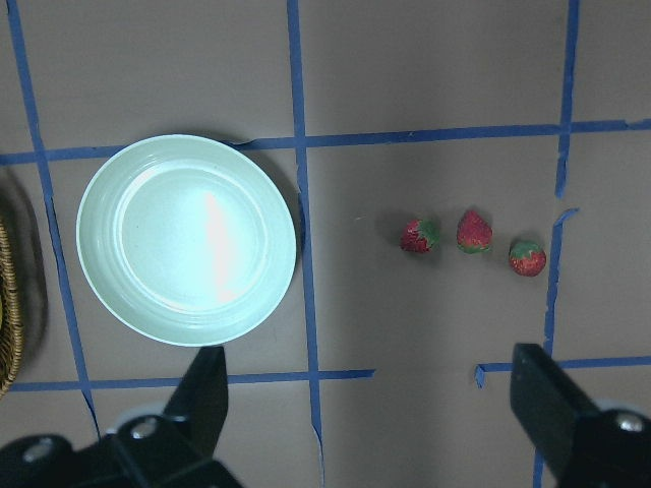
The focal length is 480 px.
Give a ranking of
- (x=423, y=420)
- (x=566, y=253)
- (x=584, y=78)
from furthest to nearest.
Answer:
1. (x=423, y=420)
2. (x=566, y=253)
3. (x=584, y=78)

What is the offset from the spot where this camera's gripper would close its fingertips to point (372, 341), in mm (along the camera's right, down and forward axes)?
(28, 61, 319)

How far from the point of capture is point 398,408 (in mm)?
497

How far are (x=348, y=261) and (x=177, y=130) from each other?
0.647 feet

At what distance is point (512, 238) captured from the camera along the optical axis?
0.452m

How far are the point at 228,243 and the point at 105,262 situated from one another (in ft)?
0.378

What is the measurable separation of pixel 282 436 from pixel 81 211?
11.83 inches

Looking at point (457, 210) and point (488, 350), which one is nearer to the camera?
point (457, 210)

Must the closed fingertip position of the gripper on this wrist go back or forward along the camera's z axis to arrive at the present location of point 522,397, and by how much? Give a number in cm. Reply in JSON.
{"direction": "back", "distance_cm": 2.2}

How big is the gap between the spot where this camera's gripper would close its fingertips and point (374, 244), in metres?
0.298

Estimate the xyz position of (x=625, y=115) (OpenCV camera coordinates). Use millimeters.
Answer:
(261, -114, 424)

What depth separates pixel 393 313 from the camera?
47.1cm

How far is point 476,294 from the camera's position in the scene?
0.466m

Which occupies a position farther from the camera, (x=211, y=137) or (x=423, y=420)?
(x=423, y=420)

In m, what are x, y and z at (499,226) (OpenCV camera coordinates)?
(0.157, -0.015, 0.449)

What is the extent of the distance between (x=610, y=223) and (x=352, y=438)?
33.7cm

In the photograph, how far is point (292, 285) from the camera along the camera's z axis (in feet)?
1.518

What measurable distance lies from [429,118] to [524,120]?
0.278 feet

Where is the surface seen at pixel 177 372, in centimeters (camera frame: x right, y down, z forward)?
(-16.0, 13.4, 48.7)

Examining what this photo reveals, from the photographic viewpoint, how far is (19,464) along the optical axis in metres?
0.088

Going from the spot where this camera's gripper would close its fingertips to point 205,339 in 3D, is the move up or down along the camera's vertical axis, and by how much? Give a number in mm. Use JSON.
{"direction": "down", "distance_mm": 54}

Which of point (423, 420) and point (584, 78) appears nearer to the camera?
point (584, 78)

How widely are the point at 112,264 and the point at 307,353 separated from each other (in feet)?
0.676

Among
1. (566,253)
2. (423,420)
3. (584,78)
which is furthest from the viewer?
(423,420)

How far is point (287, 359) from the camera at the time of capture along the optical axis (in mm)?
483

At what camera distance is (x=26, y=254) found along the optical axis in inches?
17.91

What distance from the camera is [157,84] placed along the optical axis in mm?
416
